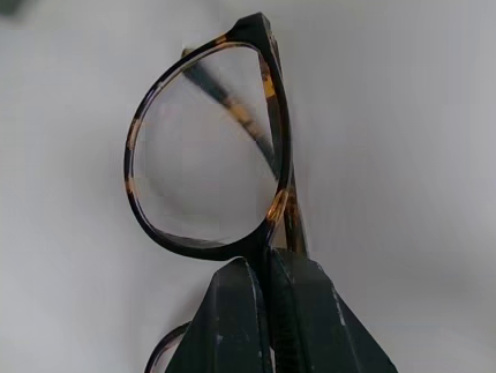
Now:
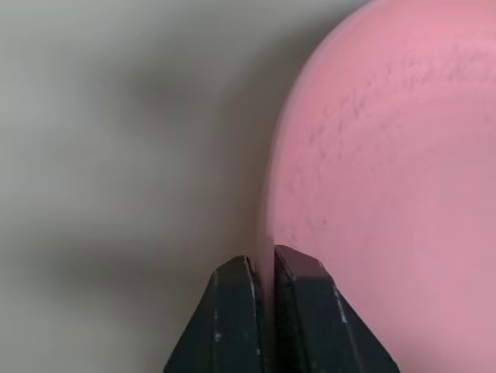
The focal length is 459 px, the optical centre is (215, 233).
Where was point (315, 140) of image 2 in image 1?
out of view
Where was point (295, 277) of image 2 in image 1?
on the gripper
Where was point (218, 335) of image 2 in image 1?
on the gripper
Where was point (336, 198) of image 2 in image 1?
out of view
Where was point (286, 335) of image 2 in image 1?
on the gripper
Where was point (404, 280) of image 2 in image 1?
out of view
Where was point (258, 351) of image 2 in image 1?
on the gripper
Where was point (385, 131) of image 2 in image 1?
out of view
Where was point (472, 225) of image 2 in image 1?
out of view
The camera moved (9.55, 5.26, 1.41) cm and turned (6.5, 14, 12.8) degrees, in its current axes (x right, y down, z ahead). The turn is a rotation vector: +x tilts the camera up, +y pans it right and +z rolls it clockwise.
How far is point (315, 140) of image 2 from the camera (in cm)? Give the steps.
Same point in image 1: out of view, so can't triangulate
Estimated depth ~ 12.7 cm
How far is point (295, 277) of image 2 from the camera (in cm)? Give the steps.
Same point in image 1: it moves with the camera, so can't triangulate
Estimated depth ~ 7.7 cm
